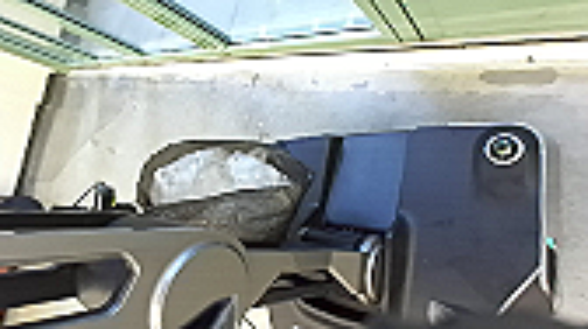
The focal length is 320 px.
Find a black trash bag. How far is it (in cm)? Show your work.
Pixel: (250, 211)
Endpoints: (145, 166), (295, 203)
Span in the image = sqrt((295 - 145)^2 + (203 - 166)^2) = 154 px
True span ≈ 26.9 cm
Distance from the camera = focal length * true span / span in the image = 320 * 26.9 / 154 = 55.9 cm
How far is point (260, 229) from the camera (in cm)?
56.1
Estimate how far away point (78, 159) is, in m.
2.662
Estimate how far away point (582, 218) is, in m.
0.637
